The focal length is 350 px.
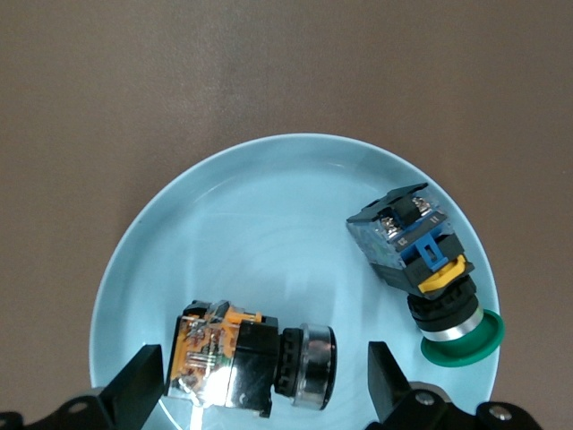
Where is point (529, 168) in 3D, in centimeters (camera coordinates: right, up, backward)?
(13.2, 2.8, -18.9)

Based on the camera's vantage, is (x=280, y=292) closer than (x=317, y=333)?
No

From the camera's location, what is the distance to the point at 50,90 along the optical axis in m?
0.159

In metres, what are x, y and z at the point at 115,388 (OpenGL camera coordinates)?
(-0.058, -0.057, -0.115)

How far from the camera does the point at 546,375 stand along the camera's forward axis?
0.623ft

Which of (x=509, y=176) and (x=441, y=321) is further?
(x=509, y=176)

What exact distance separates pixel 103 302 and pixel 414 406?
12.4 centimetres

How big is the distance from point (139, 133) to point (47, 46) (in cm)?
5.7

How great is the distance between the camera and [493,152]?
0.612ft

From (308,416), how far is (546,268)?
0.497ft

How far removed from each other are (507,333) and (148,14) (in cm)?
24.7

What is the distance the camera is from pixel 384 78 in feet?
0.588

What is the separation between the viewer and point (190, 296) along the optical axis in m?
0.164

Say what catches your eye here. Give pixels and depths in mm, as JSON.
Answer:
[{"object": "orange switch", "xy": [255, 365], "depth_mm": 135}, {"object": "blue plate", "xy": [269, 179], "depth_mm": 168}]

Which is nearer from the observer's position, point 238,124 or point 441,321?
point 441,321

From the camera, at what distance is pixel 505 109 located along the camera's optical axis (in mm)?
188

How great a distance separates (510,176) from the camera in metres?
0.188

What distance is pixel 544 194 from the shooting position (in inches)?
7.49
